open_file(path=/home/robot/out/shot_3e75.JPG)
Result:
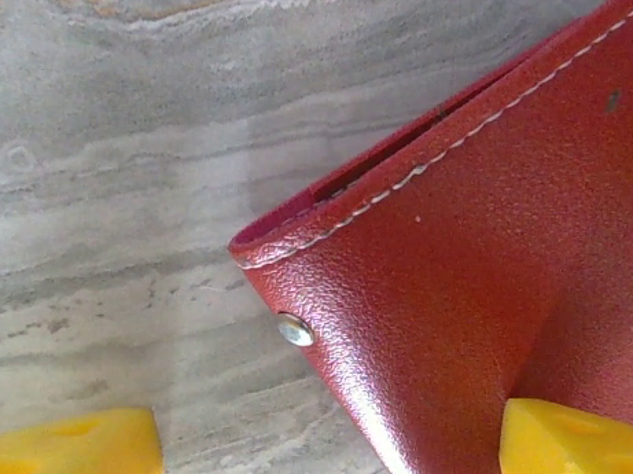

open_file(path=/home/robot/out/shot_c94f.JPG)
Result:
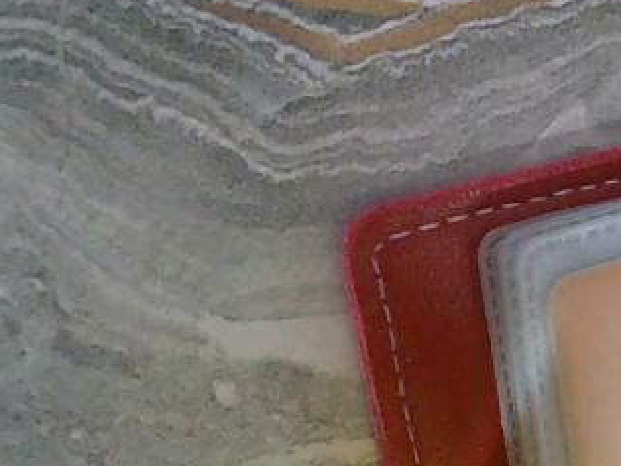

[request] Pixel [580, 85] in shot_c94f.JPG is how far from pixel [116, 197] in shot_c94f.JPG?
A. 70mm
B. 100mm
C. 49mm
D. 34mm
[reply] C
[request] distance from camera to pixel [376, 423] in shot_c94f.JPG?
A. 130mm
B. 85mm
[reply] B
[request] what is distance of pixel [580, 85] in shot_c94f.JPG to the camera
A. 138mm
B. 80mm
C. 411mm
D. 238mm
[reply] B
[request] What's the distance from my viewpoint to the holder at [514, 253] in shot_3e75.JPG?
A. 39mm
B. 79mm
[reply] B
